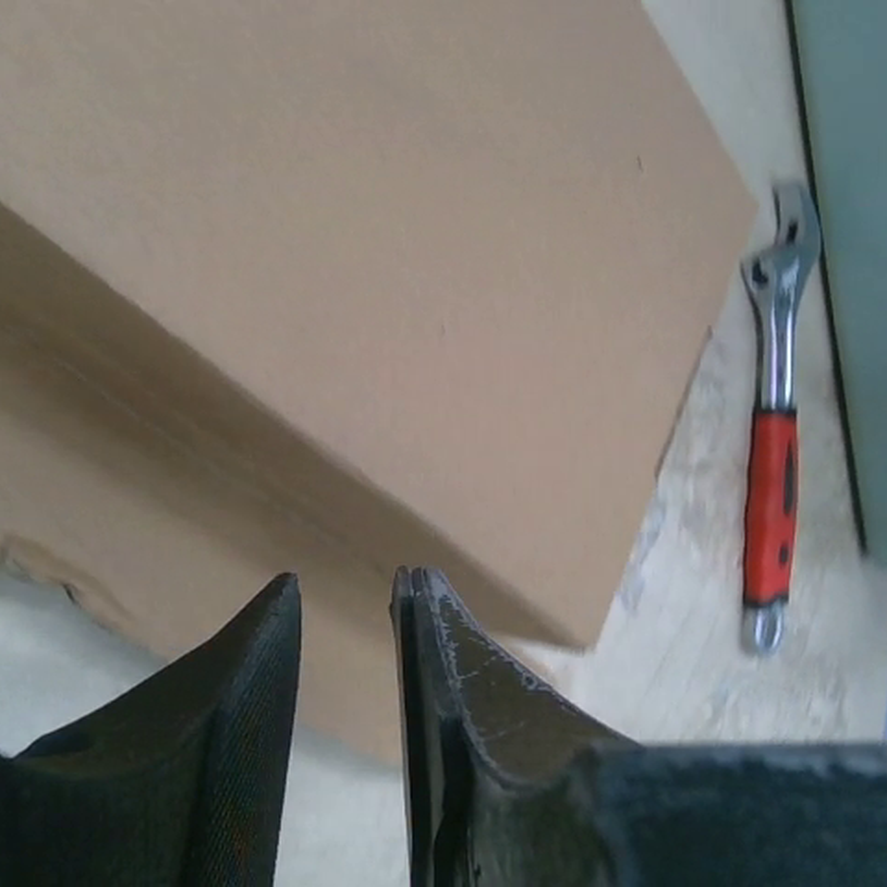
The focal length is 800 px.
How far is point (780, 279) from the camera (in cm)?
41.1
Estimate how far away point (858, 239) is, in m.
0.446
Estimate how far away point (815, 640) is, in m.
0.489
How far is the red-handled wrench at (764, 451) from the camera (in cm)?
43.3
